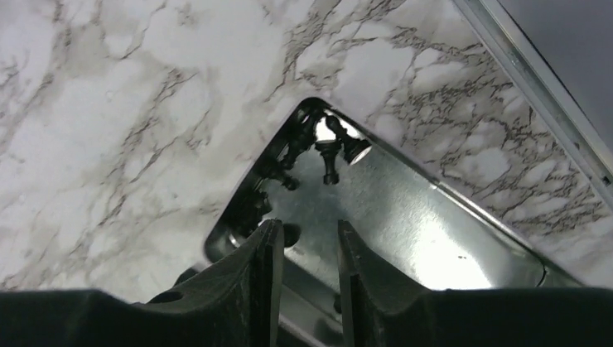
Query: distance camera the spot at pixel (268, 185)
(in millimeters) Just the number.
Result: 248
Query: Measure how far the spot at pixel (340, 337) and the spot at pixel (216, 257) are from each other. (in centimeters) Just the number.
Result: 10.3
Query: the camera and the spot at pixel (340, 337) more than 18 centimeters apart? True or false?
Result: True.
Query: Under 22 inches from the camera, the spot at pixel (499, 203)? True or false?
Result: True.
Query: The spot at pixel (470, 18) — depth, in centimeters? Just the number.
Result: 23.1
